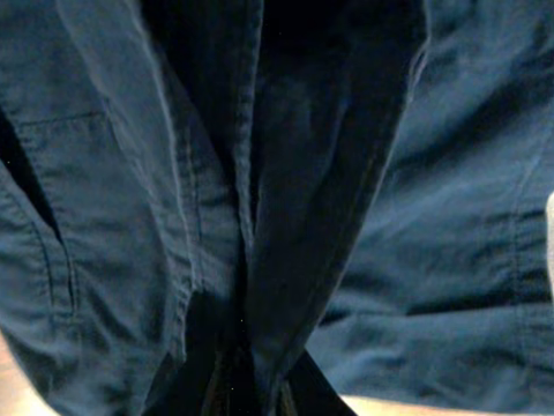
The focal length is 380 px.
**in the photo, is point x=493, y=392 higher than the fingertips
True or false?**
False

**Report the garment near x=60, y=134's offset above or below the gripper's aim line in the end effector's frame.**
2.2 cm up

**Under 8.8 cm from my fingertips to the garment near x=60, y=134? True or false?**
False

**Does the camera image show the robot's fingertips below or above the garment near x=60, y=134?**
Below

